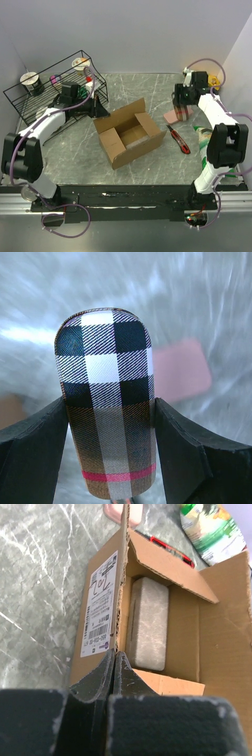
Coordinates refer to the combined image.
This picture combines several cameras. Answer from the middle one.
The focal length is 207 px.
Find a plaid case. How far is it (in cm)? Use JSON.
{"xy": [104, 357], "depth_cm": 12.1}
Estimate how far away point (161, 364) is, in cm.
28.0
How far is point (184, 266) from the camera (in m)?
0.263
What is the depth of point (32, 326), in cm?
29.3
